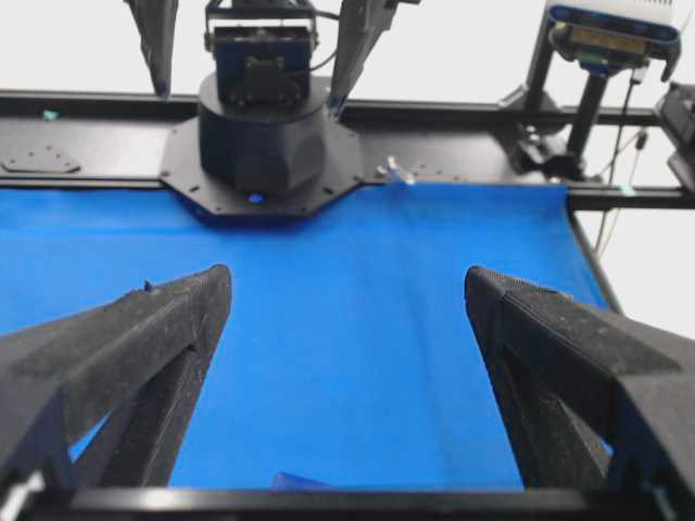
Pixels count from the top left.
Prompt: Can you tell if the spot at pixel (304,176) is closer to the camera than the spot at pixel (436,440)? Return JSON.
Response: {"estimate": false}

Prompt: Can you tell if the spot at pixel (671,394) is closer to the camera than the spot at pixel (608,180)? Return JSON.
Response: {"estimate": true}

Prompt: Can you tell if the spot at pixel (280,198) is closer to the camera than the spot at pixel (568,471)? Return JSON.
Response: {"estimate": false}

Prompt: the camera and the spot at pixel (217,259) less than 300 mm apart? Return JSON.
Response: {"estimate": false}

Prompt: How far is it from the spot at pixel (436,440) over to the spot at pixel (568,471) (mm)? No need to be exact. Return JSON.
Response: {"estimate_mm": 394}

